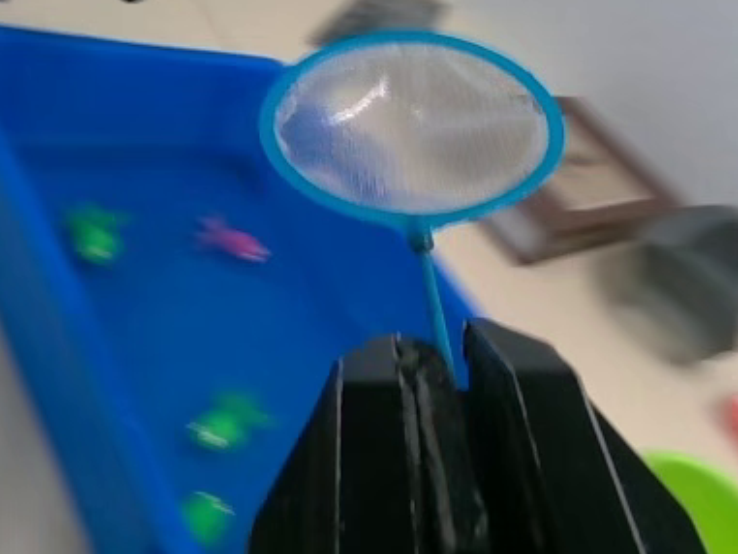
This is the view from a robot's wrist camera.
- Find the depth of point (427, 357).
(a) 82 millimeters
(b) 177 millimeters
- a
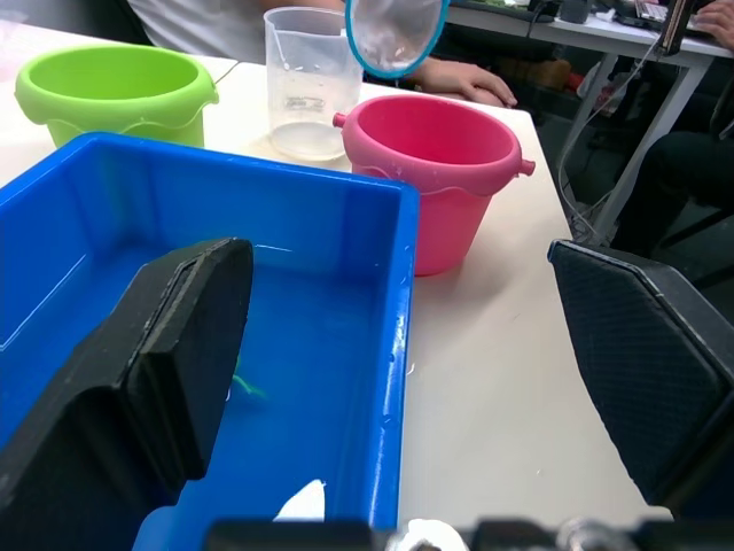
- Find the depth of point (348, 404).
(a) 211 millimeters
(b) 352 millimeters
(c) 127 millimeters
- a
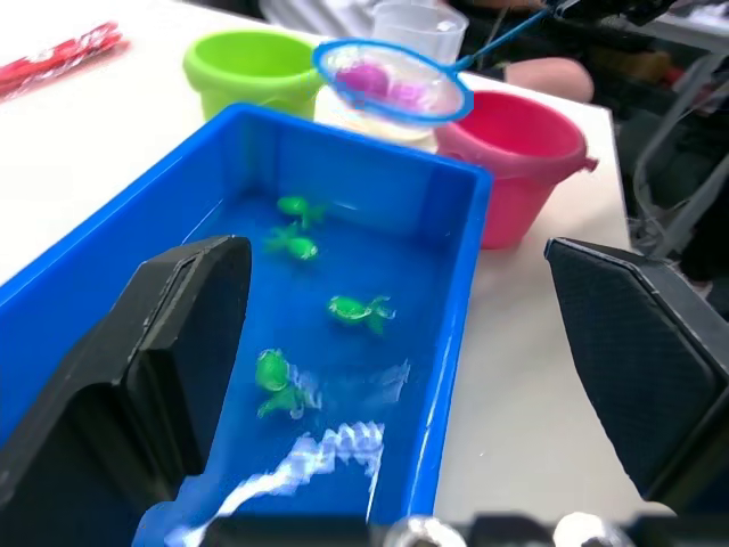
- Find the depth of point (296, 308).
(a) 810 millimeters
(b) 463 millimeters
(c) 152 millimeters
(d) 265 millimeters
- d
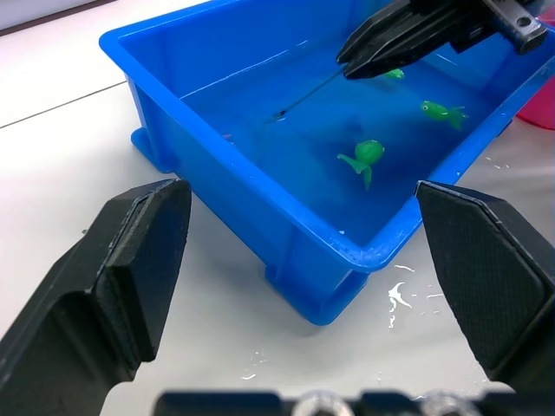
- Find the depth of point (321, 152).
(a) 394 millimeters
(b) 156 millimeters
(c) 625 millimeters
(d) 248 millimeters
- d
